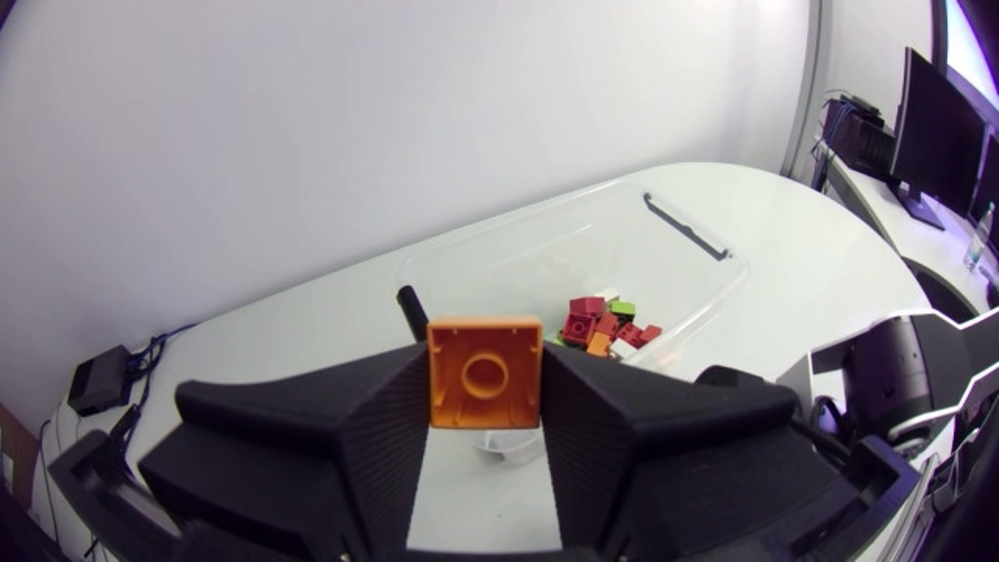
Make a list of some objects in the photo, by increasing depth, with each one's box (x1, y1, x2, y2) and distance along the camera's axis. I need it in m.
- white toy block: [609, 339, 637, 361]; 0.371 m
- red toy block: [617, 323, 642, 348]; 0.396 m
- red toy block: [562, 312, 596, 348]; 0.399 m
- red toy block: [570, 297, 606, 317]; 0.400 m
- red toy block: [595, 312, 618, 339]; 0.403 m
- clear plastic bin: [400, 181, 749, 368]; 0.407 m

